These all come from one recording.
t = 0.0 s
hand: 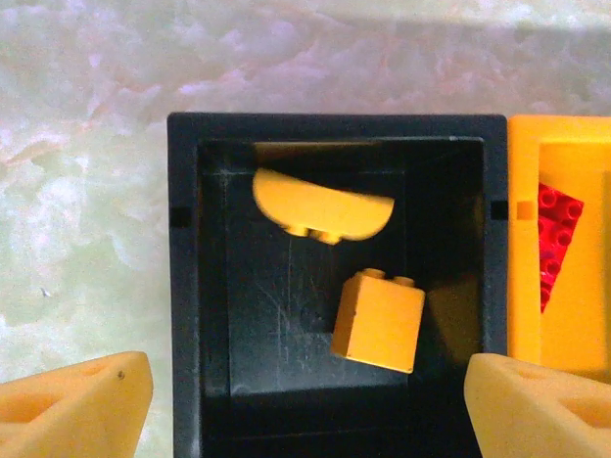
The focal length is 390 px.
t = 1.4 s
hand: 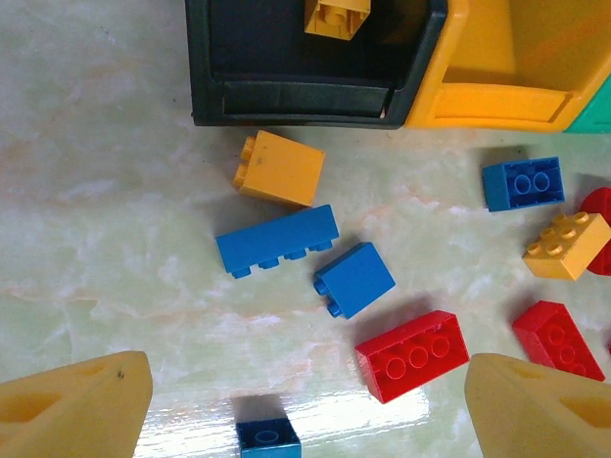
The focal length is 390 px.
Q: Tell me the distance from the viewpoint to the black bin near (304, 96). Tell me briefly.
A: Maybe 20.2 cm.
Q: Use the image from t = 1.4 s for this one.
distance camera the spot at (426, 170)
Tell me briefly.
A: Roughly 26.4 cm.
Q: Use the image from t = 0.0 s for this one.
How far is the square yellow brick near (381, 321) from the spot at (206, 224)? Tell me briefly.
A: 9.3 cm
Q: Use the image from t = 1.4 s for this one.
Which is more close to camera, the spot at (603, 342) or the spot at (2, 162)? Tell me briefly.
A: Should be the spot at (2, 162).
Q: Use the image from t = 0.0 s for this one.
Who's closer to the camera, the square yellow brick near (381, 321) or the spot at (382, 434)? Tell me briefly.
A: the square yellow brick near (381, 321)
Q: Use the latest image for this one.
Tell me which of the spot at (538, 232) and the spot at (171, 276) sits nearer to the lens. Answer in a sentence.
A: The spot at (171, 276) is closest.
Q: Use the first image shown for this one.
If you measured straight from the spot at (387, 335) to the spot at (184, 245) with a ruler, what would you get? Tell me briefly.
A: Roughly 10.5 cm in a straight line.
